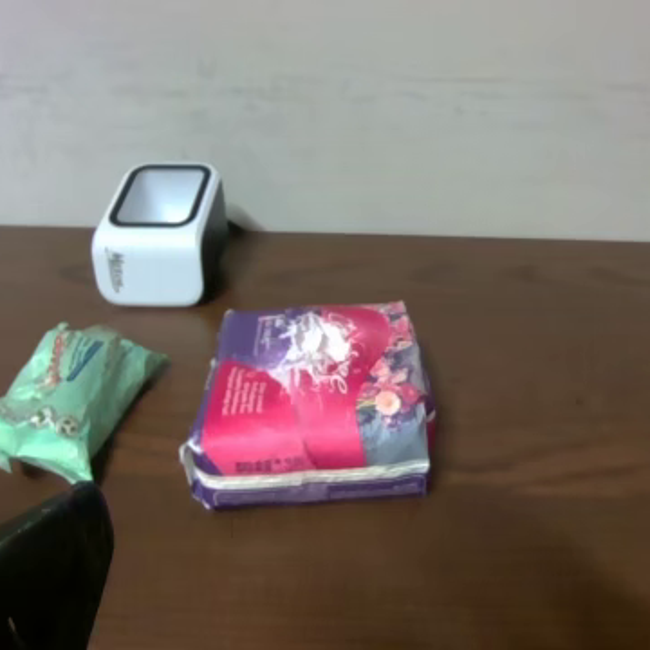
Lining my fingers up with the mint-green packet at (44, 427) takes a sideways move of 0.189 metres left.
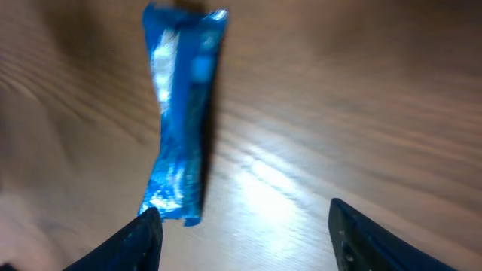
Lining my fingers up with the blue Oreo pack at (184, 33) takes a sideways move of 0.040 metres left.
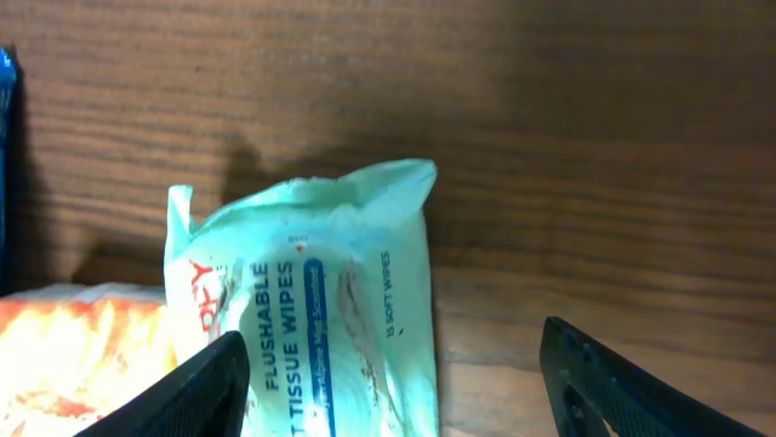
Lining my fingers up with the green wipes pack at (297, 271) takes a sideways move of 0.020 metres left.
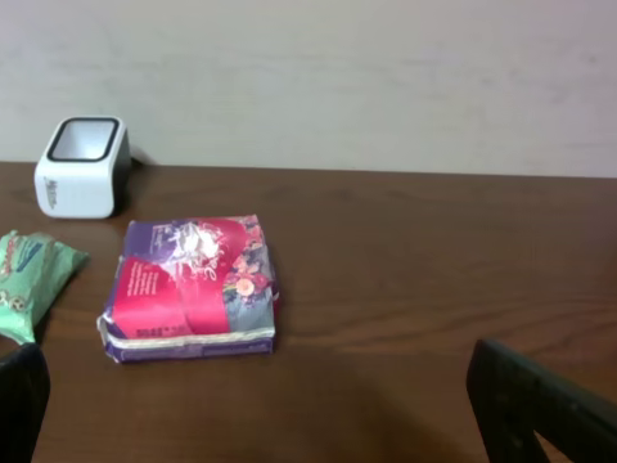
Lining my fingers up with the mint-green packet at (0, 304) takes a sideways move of 0.189 metres left.
